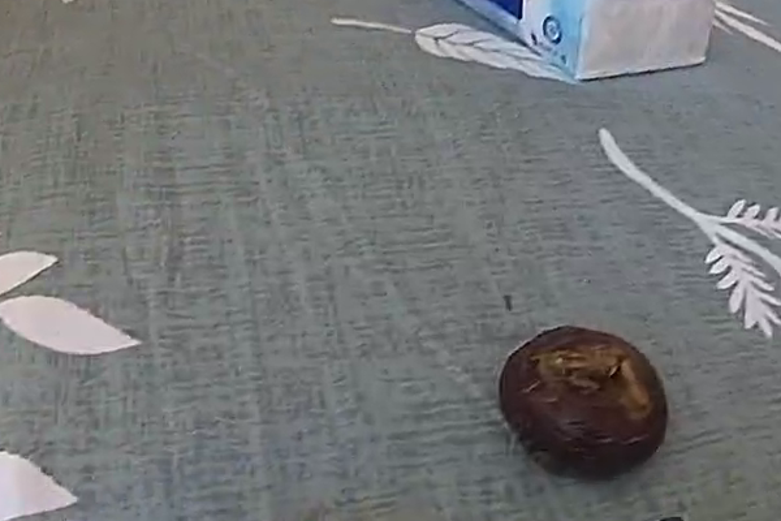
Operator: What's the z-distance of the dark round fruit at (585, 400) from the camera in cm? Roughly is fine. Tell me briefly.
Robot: That's 18 centimetres.
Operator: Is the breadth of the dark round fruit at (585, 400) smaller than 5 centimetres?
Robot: yes
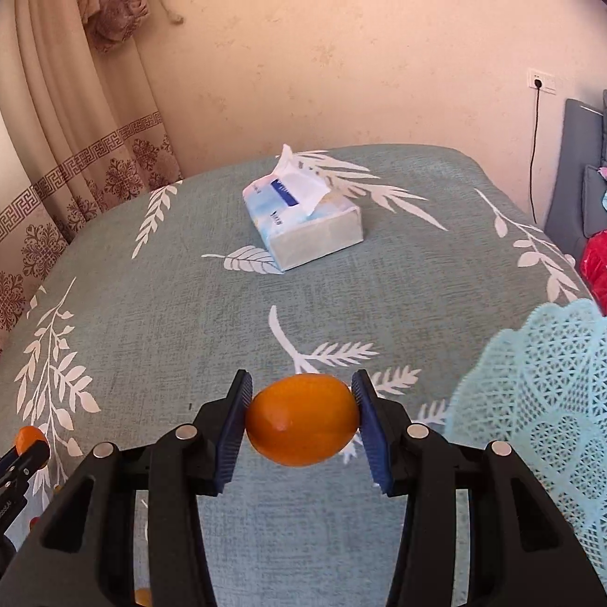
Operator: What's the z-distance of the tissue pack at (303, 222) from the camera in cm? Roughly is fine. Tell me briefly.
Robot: That's 24 centimetres.
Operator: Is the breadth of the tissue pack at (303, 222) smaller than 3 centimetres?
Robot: no
